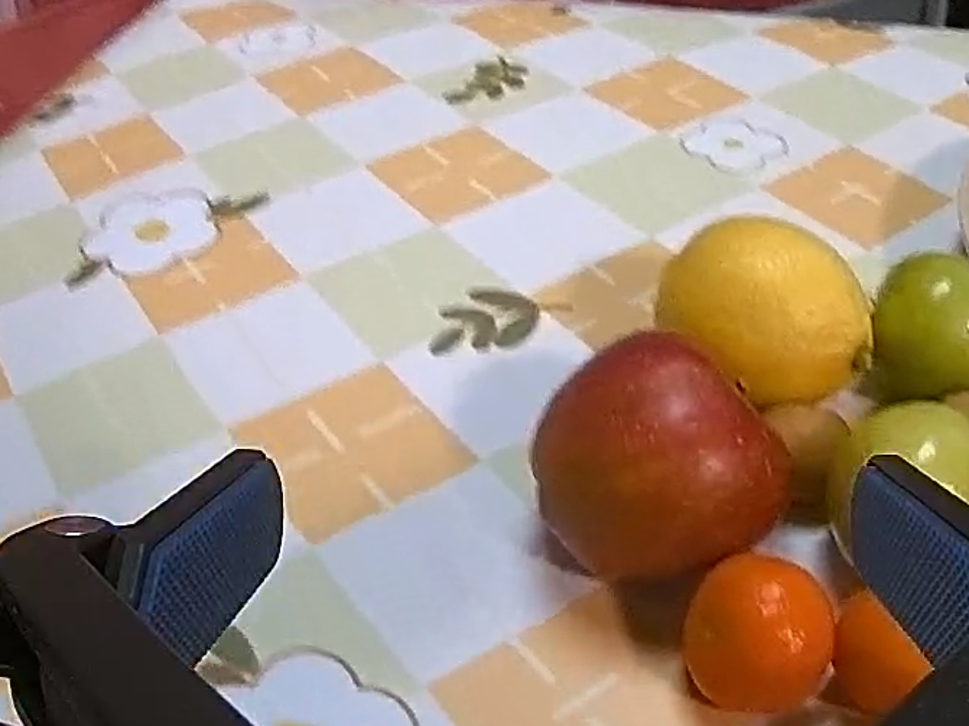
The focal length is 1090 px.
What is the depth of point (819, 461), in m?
0.276
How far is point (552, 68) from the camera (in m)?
0.513
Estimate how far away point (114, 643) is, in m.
0.077
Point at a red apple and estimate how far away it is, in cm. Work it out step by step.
Position in the image: (665, 456)
Opposite edges: (569, 376), (730, 556)
Size in pixels = sqrt((730 - 569)^2 + (556 - 376)^2) = 241 px
Physical size: about 5.7 cm
Depth = focal length * physical size / size in pixels = 1090 * 5.7 / 241 = 25.8 cm
